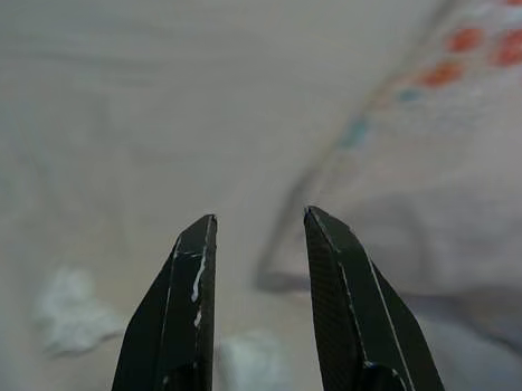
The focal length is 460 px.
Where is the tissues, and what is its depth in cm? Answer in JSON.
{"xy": [70, 311], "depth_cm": 35.5}
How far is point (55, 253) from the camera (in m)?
0.413
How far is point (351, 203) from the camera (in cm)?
32.3
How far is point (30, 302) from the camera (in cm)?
37.8
